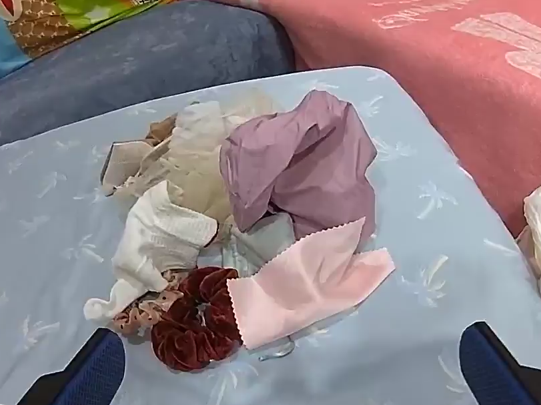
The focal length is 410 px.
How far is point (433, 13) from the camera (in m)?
0.61
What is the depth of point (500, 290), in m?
0.29
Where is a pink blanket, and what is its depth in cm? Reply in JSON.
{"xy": [537, 76], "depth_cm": 44.3}
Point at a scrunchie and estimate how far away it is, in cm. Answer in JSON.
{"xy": [196, 332], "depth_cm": 27.7}
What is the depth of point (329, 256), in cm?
28.7
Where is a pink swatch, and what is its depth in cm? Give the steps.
Position in the image: (318, 278)
Edges: (292, 244), (325, 318)
Size in the image = √((325 - 292)² + (318 - 244)²) = 81 px
Actual size ≈ 5.6 cm
Distance = focal length × actual size / size in the image = 410 × 5.6 / 81 = 28.3 cm
